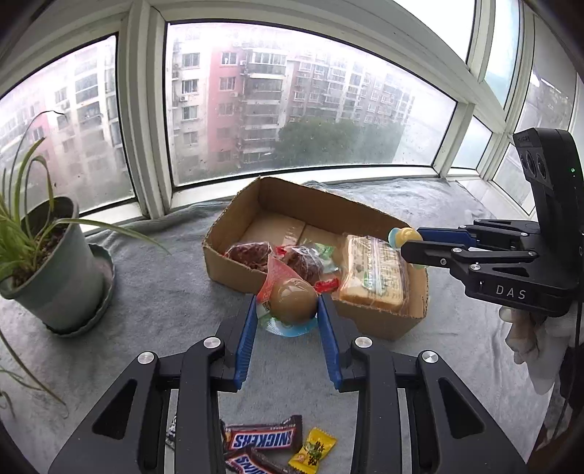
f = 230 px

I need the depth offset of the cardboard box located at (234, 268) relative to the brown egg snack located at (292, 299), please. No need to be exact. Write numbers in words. One hundred nine millimetres.
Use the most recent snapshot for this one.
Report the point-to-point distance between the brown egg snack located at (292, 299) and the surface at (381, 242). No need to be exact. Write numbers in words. Two hundred twenty-six millimetres.
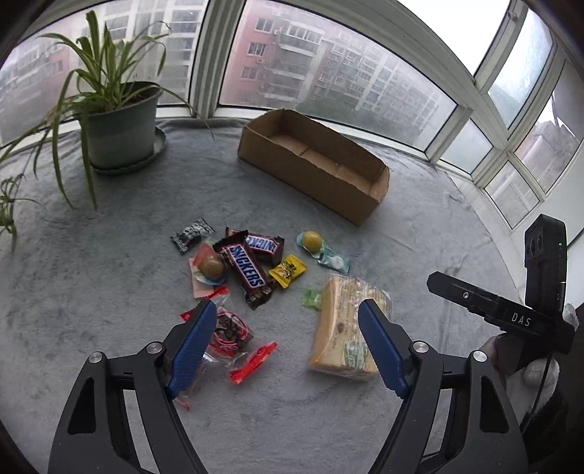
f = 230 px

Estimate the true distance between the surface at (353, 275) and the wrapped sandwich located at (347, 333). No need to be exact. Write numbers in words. One hundred seven millimetres.
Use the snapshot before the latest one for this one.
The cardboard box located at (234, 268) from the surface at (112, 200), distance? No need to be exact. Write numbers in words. Two hundred seventy-nine millimetres.
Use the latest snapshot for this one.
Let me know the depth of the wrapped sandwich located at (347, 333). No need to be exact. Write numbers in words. Two hundred five millimetres.
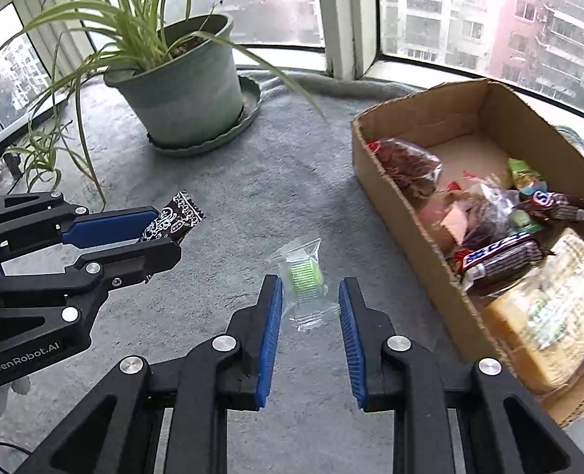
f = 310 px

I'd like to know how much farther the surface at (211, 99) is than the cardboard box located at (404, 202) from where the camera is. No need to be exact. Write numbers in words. One hundred ten millimetres.
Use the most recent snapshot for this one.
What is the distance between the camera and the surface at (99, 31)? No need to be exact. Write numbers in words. Two hundred millimetres.
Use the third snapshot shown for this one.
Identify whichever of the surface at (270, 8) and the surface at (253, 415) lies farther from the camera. The surface at (270, 8).
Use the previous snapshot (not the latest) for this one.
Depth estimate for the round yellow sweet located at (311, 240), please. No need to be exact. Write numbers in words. Two hundred eighty-nine millimetres.
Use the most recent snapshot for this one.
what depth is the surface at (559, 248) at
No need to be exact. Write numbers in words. One hundred fifty-one millimetres.
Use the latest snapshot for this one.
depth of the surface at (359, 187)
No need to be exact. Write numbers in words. Two hundred fifty-five millimetres.
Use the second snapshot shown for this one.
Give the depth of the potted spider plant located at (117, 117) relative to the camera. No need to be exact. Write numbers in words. One hundred ninety millimetres.
